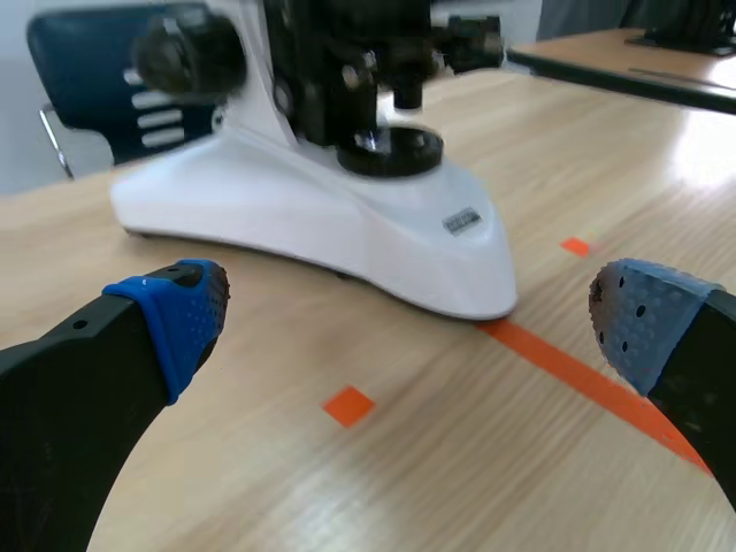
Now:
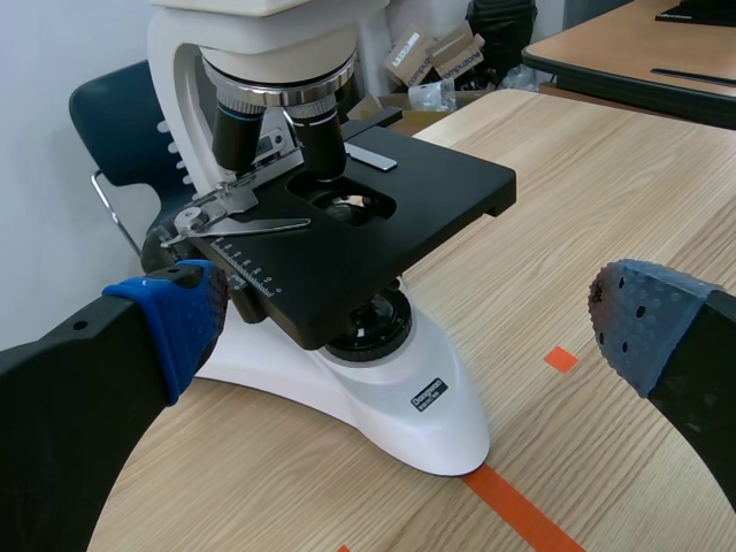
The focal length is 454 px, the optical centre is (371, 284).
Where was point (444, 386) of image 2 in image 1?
[477, 217]
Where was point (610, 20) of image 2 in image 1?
[584, 38]
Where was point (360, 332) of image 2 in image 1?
[391, 147]
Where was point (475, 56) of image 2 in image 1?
hidden
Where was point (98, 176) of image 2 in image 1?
[48, 112]
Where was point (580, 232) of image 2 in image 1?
[580, 163]
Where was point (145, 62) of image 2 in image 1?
[121, 6]
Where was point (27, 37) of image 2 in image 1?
out of view
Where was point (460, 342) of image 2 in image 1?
hidden
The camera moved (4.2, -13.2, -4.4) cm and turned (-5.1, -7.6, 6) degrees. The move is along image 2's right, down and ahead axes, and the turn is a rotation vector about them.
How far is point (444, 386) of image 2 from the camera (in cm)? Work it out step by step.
Match in image 1: (477, 217)
Lens distortion: small
Without the rotation = (477, 217) rotated by (5.1, 7.6, -6) degrees = (535, 157)
Disparity in y = 157 - 386 = -229 px
Pixels from centre = 157 - 284 = -127 px
Depth = (focal length * move down - pixels from centre * move ahead) / disparity = (454 * (-13.2) - (-127) * (-4.4)) / (-229) = (-5992.8 - 558.8) / (-229) = -6551.6 / (-229) = 28.6 cm
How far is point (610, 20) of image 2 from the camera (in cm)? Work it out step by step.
Match in image 1: (584, 38)
Lens distortion: small
Without the rotation = (584, 38) rotated by (5.1, 7.6, -6) degrees = (645, -66)
Disparity in y = -66 - 20 = -86 px
Pixels from centre = -66 - 284 = -350 px
Depth = (focal length * move down - pixels from centre * move ahead) / disparity = (454 * (-13.2) - (-350) * (-4.4)) / (-86) = (-5992.8 - 1540) / (-86) = -7532.8 / (-86) = 87.6 cm
